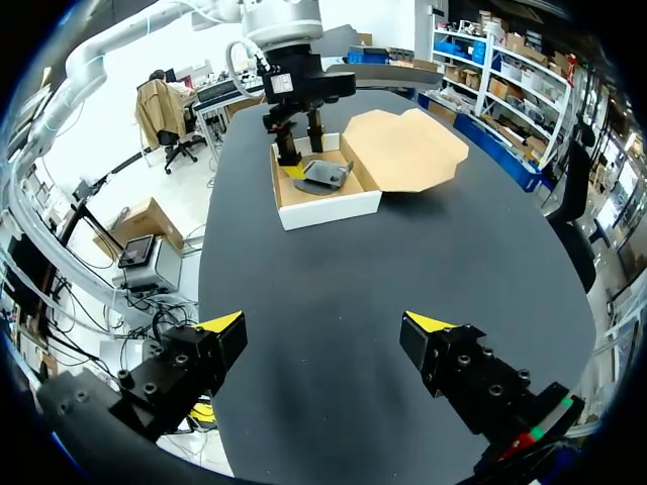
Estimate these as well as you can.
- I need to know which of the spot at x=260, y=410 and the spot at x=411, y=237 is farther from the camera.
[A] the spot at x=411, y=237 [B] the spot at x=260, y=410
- A
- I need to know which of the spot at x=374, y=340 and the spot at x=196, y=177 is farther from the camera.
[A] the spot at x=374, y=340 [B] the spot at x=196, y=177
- B
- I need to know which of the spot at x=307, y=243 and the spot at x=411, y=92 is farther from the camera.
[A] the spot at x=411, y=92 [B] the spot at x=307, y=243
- A
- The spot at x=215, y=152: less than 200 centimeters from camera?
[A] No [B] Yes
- B
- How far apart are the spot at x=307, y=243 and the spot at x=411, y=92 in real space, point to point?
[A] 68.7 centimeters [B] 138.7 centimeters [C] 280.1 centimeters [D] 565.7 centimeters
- C
